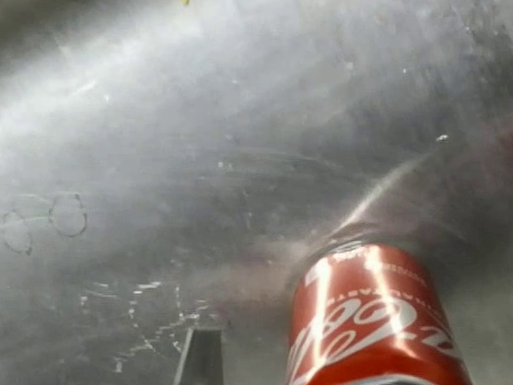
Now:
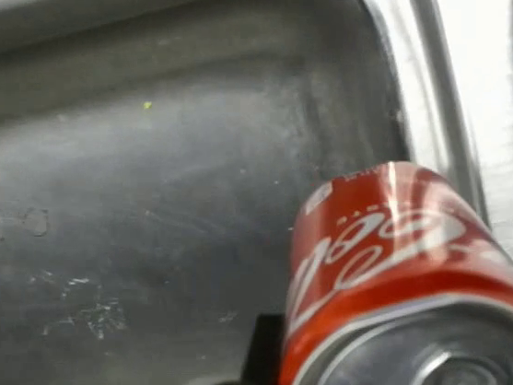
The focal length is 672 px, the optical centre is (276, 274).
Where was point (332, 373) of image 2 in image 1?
moved
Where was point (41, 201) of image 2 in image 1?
[68, 183]
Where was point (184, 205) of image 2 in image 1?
[272, 141]
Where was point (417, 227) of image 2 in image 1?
moved
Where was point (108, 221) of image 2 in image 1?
[167, 191]
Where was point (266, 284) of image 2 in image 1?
[417, 231]
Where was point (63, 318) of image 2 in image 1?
[137, 343]
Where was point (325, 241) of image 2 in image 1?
moved
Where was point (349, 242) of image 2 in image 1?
moved
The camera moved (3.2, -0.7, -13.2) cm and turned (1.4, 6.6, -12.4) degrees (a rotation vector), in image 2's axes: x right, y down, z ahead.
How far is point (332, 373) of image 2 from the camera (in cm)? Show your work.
In image 1: it moved, so can't triangulate
Estimated depth ≈ 13.0 cm
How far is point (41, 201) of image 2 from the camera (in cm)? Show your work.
In image 1: (68, 183)
Lens distortion: small
Without the rotation = (68, 183) rotated by (-1.4, -6.6, 12.4) degrees = (5, 143)
Shift in y = 143 - 201 = -58 px
Pixels from centre = 143 - 274 = -131 px
Depth = (focal length · move down - pixels from centre · move ahead) / shift = (672 · (-0.7) - (-131) · (-13.2)) / (-58) = (-470.4 - 1729.2) / (-58) = -2199.6 / (-58) = 37.9 cm
